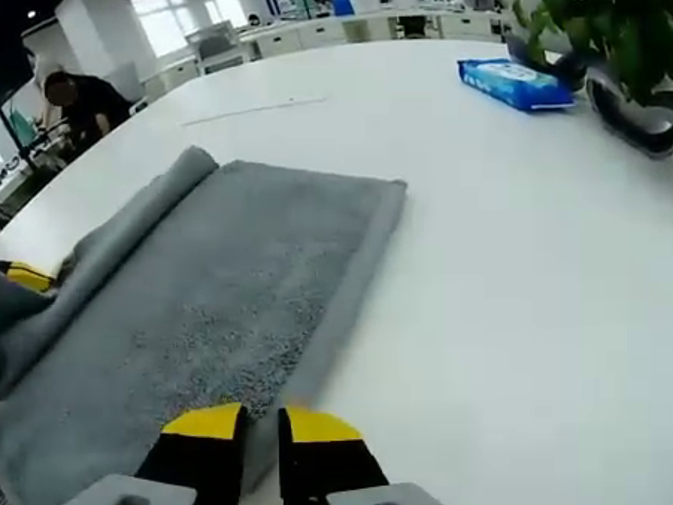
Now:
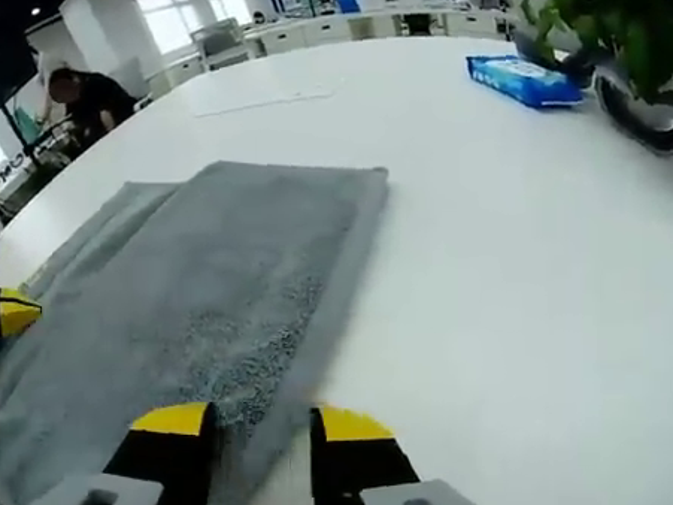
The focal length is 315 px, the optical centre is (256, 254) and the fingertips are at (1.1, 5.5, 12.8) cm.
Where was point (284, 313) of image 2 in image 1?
[287, 324]
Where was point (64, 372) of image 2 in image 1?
[68, 373]
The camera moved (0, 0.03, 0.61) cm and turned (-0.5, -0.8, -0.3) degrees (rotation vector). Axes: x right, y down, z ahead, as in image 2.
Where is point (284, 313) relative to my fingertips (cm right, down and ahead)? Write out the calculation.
Match in image 1: (287, 324)
Lens distortion: small
Without the rotation = (287, 324) rotated by (0.5, 0.8, 0.3) degrees = (291, 321)
Shift in y = 321 - 313 = 8 px, too small to triangulate
Depth ≈ 15.0 cm
Right of the camera = (x - centre x) × depth / focal length = (284 - 256) × 15.0 / 315 = 1.3 cm
Down from the camera = (y - centre y) × depth / focal length = (313 - 254) × 15.0 / 315 = 2.8 cm
Offset = (right, down, depth) - fingertips = (1.3, 2.8, 15.0) - (1.1, 5.5, 12.8) = (0.2, -2.7, 2.2) cm
Would the fingertips close on that exact spot? no
